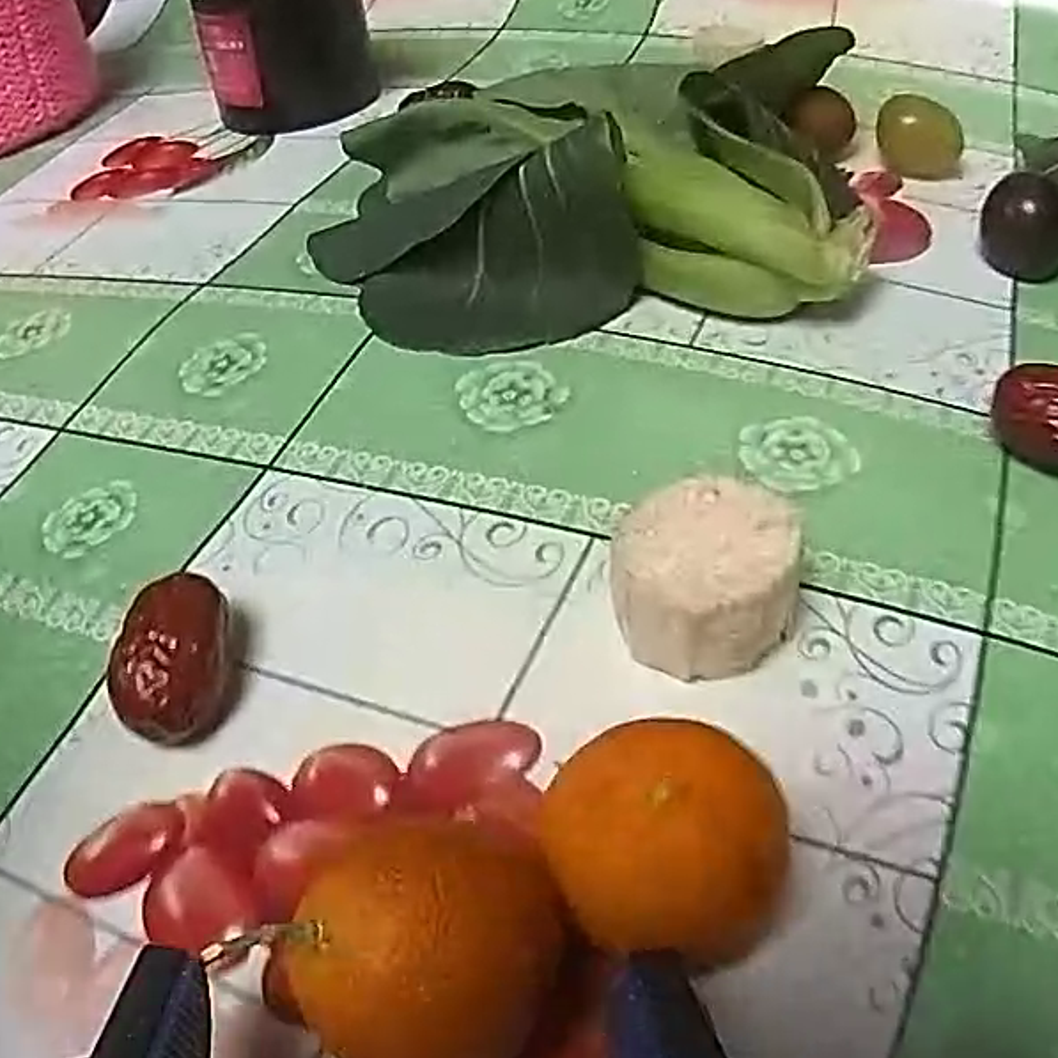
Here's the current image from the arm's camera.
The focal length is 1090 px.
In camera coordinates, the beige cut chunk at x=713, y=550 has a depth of 15.0 cm.
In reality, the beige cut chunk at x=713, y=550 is 2.7 cm wide.
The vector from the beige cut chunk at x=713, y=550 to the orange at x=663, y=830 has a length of 5.1 cm.
